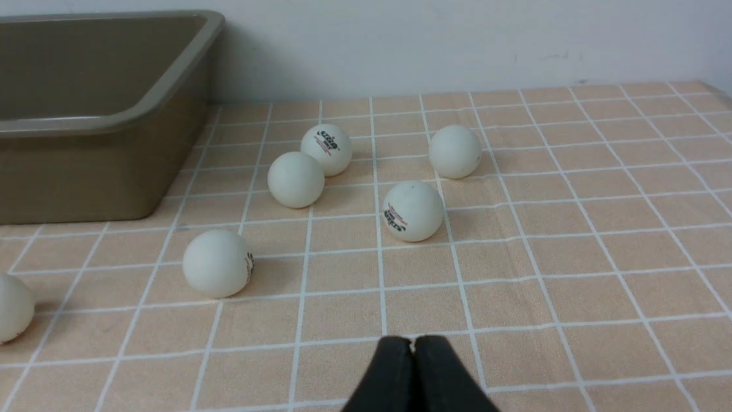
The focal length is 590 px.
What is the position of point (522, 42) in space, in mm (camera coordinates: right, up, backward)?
(147, 152, -552)

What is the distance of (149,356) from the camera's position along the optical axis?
1.059ft

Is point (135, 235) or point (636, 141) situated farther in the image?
point (636, 141)

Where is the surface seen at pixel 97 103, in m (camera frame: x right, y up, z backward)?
(-0.250, 0.095, -0.568)

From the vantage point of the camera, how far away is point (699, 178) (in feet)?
1.399

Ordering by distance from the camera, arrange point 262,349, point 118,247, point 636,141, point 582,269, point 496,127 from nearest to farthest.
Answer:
1. point 262,349
2. point 582,269
3. point 118,247
4. point 636,141
5. point 496,127

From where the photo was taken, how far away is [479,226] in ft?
1.303

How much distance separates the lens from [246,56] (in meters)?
0.566

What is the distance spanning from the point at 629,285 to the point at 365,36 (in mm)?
332

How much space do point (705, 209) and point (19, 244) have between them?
46.9cm

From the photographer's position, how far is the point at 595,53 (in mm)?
556

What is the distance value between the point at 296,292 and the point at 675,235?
0.244 metres

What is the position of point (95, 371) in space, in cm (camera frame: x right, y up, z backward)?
(-14.2, -8.7, -31.7)

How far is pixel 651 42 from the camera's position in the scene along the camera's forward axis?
1.806ft

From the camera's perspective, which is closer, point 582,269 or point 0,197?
point 582,269

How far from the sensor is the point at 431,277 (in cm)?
35.7

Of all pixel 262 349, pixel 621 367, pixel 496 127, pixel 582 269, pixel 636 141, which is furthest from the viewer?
pixel 496 127

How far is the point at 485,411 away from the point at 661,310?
0.281m

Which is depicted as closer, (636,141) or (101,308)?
(101,308)

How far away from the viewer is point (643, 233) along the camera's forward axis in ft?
1.241

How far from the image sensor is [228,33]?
55.4cm

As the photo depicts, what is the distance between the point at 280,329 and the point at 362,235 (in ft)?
0.307

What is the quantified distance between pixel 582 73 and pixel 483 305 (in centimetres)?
33.0
